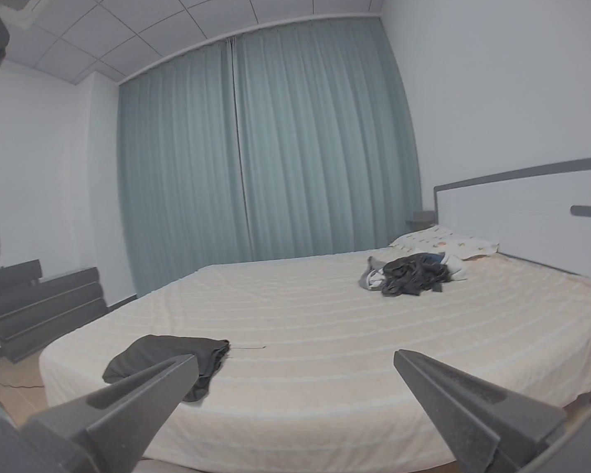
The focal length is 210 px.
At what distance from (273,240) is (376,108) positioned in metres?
1.634

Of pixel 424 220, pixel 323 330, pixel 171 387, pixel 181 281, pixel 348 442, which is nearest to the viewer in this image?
pixel 171 387

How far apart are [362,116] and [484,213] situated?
139.1cm

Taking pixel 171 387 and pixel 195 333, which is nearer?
pixel 171 387

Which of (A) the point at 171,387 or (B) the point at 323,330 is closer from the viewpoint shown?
(A) the point at 171,387

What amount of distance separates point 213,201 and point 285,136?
95.2 centimetres

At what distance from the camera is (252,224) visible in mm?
2068

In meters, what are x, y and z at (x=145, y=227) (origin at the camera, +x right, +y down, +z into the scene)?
(-1.756, -0.131, 2.185)

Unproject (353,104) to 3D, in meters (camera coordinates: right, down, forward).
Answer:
(0.562, -1.281, 1.868)

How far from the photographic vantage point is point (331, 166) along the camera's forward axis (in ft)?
6.403

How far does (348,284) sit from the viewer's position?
0.928 metres

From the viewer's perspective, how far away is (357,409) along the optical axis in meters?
0.290

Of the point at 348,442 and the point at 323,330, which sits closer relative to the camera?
the point at 348,442

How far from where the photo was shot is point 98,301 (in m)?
1.720

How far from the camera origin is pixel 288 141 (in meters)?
1.960

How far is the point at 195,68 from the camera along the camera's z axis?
1951mm

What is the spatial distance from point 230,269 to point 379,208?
1439 mm

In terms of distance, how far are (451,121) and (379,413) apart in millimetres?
1766

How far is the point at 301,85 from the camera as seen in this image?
1893 mm

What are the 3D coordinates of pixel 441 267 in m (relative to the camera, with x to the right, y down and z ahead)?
(0.594, 0.117, 0.766)

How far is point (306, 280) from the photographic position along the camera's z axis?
107.5 cm

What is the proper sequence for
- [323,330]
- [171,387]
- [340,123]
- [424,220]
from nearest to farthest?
[171,387] → [323,330] → [424,220] → [340,123]

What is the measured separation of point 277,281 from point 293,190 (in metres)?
1.116
